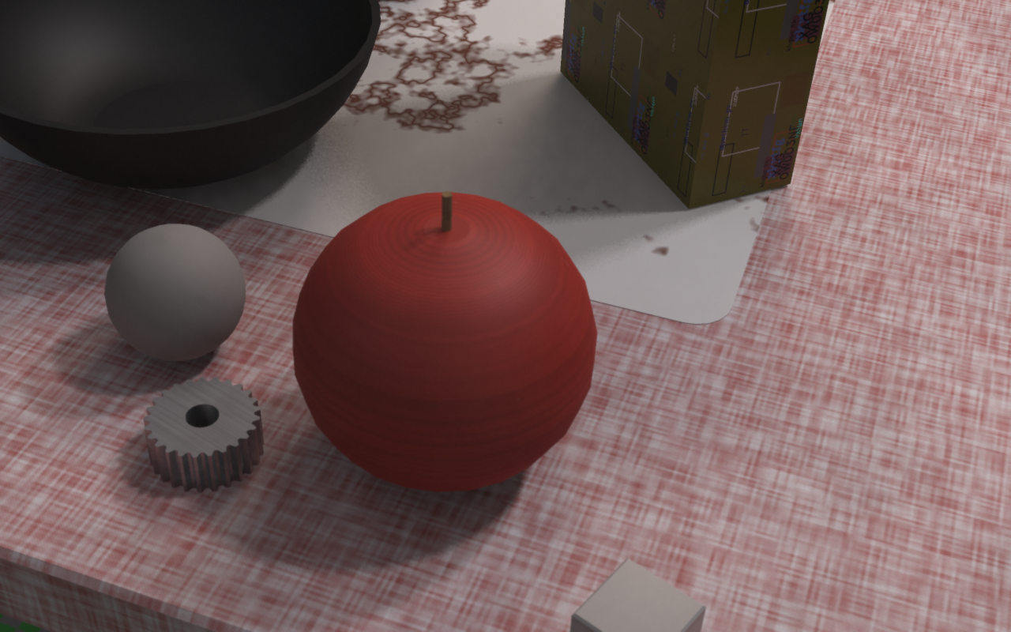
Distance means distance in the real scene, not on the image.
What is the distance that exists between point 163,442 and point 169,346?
0.116 ft

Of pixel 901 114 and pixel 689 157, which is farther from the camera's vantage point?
pixel 901 114

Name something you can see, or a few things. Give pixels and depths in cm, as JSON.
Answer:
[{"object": "gear", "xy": [204, 434], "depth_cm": 35.8}, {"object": "ball", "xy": [174, 292], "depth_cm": 37.3}]

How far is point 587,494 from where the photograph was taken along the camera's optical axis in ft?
1.20

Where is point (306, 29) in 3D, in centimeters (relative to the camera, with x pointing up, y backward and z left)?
(10.8, -51.1, 7.5)

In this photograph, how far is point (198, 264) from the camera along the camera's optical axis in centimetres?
37.7

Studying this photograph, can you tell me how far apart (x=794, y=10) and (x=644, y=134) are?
7.4 centimetres

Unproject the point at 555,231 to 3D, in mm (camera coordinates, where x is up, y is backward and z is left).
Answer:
(29, -456, -17)

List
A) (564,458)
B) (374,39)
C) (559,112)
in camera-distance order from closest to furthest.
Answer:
(564,458)
(374,39)
(559,112)

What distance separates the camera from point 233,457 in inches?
14.10

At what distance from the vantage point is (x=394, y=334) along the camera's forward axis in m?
0.32

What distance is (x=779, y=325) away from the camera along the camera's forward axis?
1.388 feet

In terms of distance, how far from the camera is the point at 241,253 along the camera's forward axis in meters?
0.44

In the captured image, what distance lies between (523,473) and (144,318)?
113mm

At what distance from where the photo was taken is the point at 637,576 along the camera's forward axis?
1.038 feet

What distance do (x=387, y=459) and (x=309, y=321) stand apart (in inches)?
1.54

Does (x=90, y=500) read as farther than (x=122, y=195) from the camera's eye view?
No

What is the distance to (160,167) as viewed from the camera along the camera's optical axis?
1.386 ft
